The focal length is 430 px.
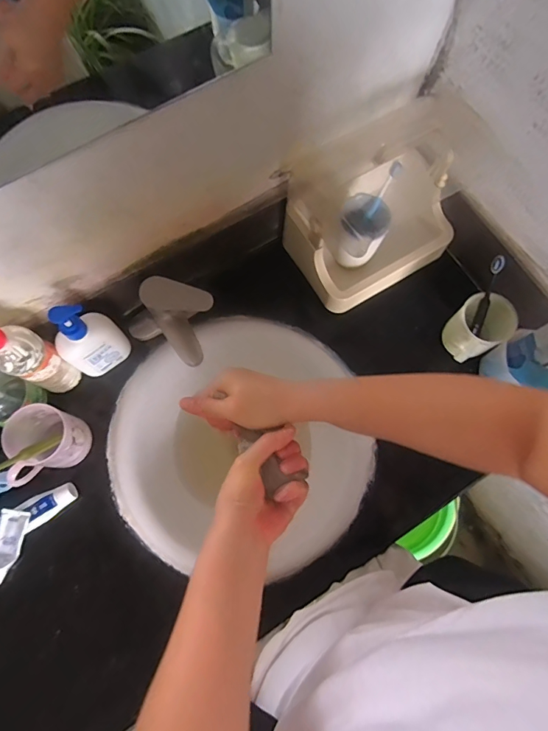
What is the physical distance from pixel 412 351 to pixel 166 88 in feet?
4.168

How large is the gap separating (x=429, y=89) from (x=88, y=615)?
0.926 meters

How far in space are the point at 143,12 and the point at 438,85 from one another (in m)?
1.472

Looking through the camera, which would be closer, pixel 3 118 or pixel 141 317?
pixel 141 317

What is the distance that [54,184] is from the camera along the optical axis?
0.445m

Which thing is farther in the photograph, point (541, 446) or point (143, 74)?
point (143, 74)

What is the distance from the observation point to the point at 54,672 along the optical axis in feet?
1.891

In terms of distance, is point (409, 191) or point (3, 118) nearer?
point (409, 191)

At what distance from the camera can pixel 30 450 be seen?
58.8 cm

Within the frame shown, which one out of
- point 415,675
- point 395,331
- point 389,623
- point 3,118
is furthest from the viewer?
point 3,118

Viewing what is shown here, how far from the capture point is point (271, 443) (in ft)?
1.325

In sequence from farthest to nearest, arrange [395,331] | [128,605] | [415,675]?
[395,331]
[128,605]
[415,675]

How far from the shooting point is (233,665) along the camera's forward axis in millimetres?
327

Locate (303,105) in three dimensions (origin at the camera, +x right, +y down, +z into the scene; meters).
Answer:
(0.038, -0.333, 0.545)

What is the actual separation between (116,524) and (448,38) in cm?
84.0

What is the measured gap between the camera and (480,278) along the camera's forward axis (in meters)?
0.757

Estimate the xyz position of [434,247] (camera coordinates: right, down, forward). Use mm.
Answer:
(279, -206, 741)

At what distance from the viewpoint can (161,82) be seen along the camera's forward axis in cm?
139.2

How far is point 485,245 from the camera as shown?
70.9 cm

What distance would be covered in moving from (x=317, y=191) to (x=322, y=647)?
0.547 m

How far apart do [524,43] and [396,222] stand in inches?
12.50

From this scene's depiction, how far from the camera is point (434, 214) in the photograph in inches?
29.34

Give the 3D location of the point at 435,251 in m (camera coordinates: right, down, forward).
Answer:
(0.284, -0.200, 0.746)
